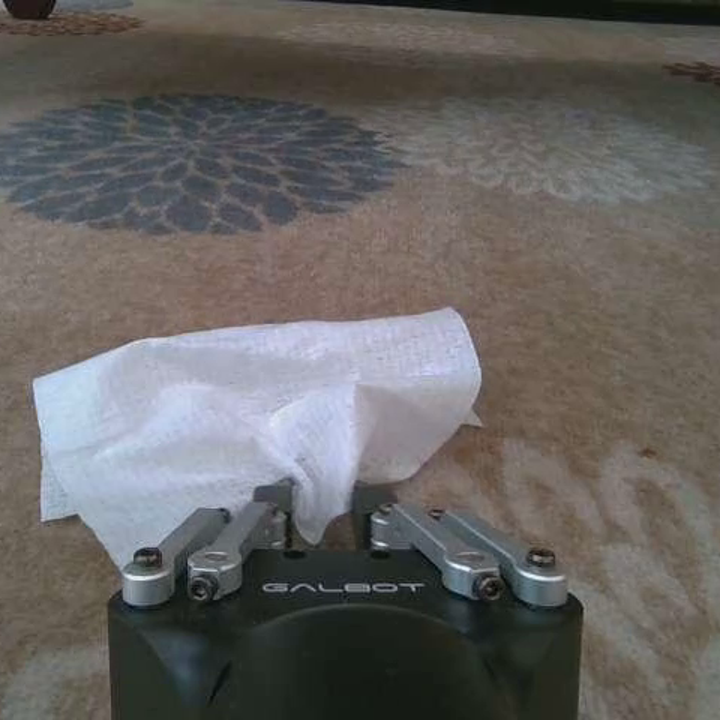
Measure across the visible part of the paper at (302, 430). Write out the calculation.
Actual size ~ 17.0 cm
Edges: (43, 462), (470, 410)
Size in pixels = sqrt((470 - 43)**2 + (462 - 410)**2) = 430 px
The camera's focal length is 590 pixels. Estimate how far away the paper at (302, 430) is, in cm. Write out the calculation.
Distance from the camera = focal length * actual size / size in pixels = 590 * 17.0 / 430 = 23.3 cm
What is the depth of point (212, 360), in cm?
25.0
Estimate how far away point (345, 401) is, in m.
0.22
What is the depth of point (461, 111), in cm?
67.2
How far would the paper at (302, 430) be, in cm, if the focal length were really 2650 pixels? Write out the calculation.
Distance from the camera = focal length * actual size / size in pixels = 2650 * 17.0 / 430 = 104.8 cm
